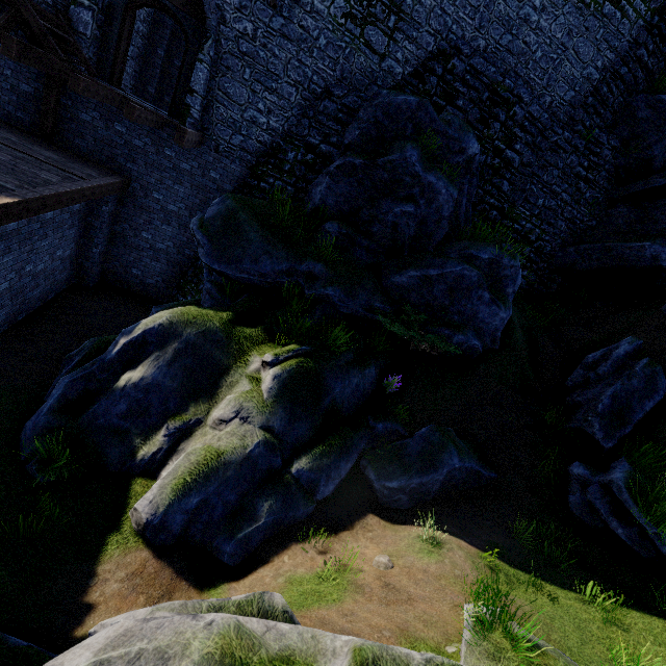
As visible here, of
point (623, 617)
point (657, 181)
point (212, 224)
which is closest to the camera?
point (623, 617)

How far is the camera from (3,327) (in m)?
8.42

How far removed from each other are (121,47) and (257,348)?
36.1 feet

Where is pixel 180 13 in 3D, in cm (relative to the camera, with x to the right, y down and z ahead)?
(-472, -991, 1031)

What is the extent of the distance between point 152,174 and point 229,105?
11.4 ft

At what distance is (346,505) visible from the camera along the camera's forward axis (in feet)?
24.3

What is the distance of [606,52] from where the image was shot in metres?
12.4

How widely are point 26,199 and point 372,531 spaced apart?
9.40m

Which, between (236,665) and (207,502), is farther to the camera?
(207,502)

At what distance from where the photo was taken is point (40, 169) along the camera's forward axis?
7.91 metres

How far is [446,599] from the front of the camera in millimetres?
4980

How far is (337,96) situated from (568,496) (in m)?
13.6

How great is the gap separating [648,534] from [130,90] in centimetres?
2168

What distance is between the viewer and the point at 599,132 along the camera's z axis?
44.2 feet

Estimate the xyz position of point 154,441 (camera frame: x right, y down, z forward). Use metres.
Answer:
(-3.43, 2.09, 6.41)

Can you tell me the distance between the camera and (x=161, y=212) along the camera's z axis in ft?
39.2

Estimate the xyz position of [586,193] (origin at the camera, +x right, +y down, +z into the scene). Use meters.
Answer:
(10.80, -5.97, 14.20)

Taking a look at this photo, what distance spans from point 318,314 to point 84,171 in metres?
7.93

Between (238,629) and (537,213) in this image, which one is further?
(537,213)

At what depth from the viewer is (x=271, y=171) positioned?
11.7 metres

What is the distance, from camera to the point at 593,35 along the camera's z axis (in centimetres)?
1209

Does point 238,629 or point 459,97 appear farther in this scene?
point 459,97

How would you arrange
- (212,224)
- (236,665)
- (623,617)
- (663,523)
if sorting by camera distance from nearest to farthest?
(236,665)
(623,617)
(663,523)
(212,224)
